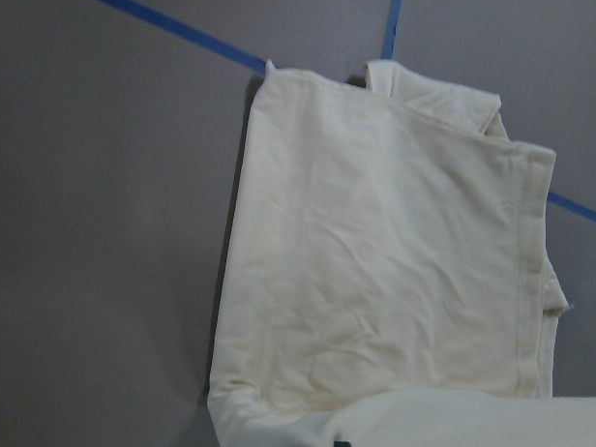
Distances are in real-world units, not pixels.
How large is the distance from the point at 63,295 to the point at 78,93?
0.407ft

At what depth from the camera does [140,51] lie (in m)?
0.297

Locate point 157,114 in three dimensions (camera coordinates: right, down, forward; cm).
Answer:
(-9.2, -7.1, 29.6)

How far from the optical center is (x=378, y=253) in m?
0.332

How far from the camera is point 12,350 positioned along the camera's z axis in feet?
0.803

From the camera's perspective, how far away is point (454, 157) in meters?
0.374

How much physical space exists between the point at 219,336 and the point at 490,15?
0.382 m

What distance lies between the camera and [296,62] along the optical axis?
34.0 centimetres

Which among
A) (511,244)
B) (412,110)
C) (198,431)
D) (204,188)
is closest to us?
(198,431)

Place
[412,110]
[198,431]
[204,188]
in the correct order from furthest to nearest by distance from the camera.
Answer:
[412,110] > [204,188] > [198,431]

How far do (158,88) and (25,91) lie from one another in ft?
0.253

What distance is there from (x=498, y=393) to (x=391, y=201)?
0.179m

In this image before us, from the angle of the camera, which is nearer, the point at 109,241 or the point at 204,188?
the point at 109,241

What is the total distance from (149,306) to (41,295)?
59 millimetres

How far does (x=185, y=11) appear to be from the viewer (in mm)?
313

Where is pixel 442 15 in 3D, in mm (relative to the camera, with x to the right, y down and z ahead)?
(129, -185, 403)

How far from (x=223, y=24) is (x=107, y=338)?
0.226 meters

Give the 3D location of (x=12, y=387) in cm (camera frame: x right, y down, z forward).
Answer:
(-15.5, 8.9, 24.2)

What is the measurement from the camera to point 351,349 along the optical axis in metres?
0.312

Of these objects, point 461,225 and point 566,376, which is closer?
point 461,225

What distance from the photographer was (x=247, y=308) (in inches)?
11.43

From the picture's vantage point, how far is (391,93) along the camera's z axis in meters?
0.354

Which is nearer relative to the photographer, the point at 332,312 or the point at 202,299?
the point at 202,299
